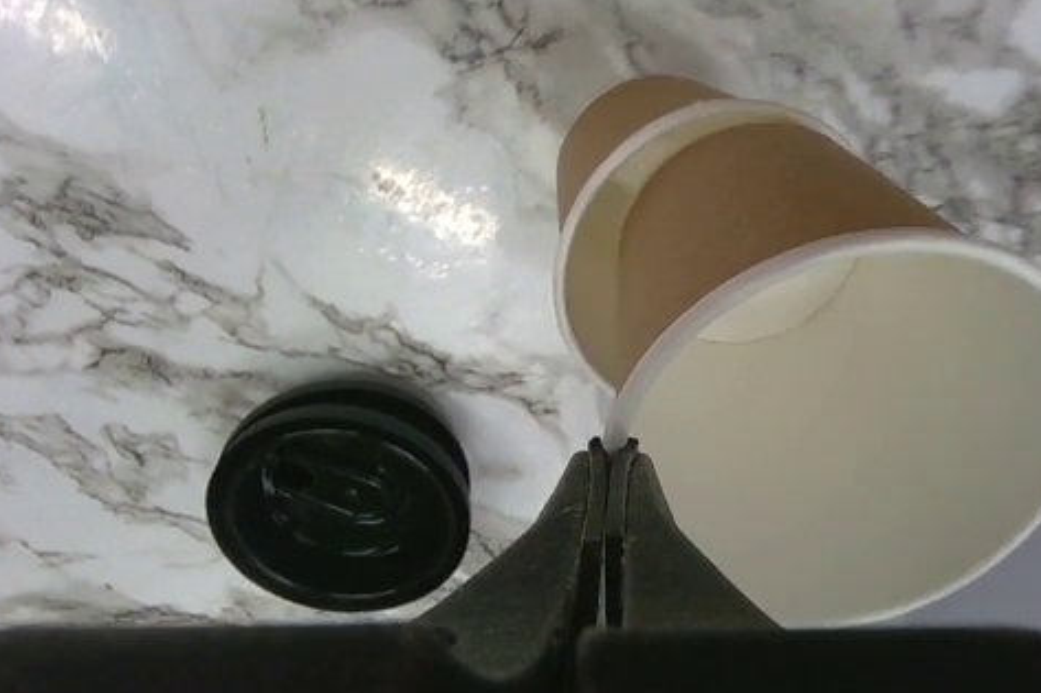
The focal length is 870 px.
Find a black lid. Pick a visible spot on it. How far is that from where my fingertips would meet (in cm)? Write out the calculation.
Where the fingertips would meet: at (615, 464), depth ≈ 14.9 cm
Black lid: at (340, 487), depth ≈ 31.7 cm
Ahead = object depth − fingertip depth = 31.7 − 14.9 = 16.8 cm
Right of the fingertips ≈ -10.8 cm
Down from the fingertips ≈ 3.1 cm
Distance = √(ahead² + right² + down²) = √(16.8² + (-10.8)² + 3.1²) = 20.2 cm
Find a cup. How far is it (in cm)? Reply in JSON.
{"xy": [857, 390], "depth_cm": 20.2}
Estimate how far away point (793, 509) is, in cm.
18.7
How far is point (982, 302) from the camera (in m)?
0.167
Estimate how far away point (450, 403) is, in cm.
33.2
